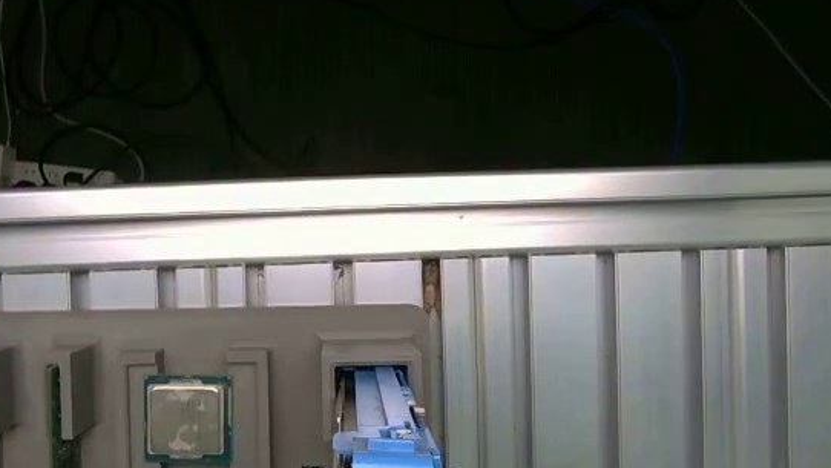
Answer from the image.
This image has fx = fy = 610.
Q1. How much jaw opening does the processor chip at (x=189, y=419) require (metres)? No need to be exact. Leave out the unit.
A1. 0.03

